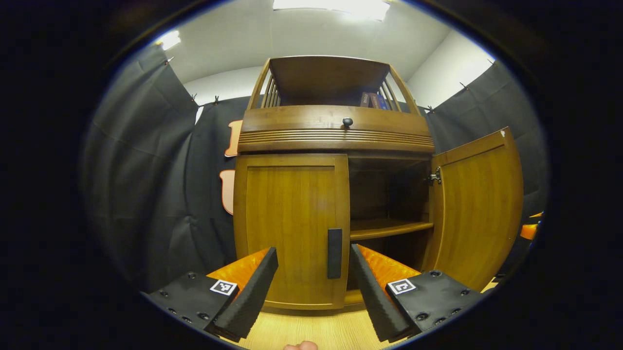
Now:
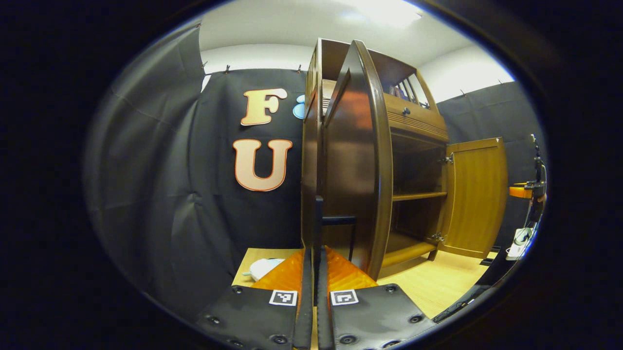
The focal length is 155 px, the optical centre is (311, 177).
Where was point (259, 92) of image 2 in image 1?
[239, 122]
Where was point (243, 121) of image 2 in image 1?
[226, 153]
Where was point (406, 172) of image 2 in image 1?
[393, 195]
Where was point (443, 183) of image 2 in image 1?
[430, 210]
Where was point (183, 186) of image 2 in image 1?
[181, 209]
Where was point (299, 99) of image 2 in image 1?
hidden
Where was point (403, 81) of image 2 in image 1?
[382, 85]
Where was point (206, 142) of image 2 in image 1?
[200, 171]
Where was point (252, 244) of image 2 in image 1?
hidden
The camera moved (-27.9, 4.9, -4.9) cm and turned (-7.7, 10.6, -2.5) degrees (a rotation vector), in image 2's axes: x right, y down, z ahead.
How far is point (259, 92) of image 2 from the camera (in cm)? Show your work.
Same point in image 1: (239, 122)
Lens distortion: too large to triangulate
Estimated depth ≈ 80.1 cm
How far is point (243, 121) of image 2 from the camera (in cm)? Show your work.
Same point in image 1: (226, 153)
Lens distortion: too large to triangulate
Estimated depth ≈ 78.0 cm
